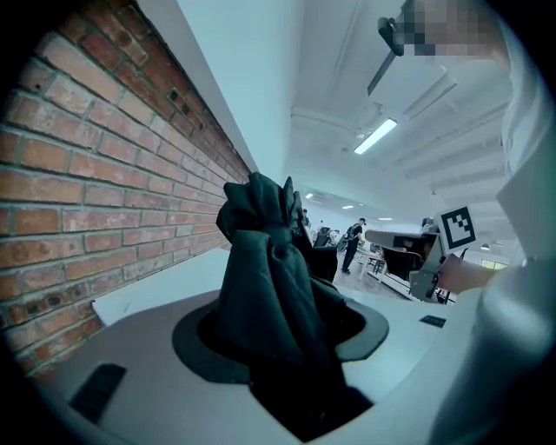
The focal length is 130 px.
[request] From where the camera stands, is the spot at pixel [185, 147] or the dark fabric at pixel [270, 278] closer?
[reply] dark fabric at pixel [270, 278]
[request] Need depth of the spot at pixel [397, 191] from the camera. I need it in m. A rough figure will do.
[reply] 3.1
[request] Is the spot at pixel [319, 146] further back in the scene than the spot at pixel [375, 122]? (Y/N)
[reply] Y
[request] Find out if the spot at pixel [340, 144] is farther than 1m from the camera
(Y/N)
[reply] Y
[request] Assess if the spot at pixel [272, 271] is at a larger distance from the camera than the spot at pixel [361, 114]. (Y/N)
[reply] N
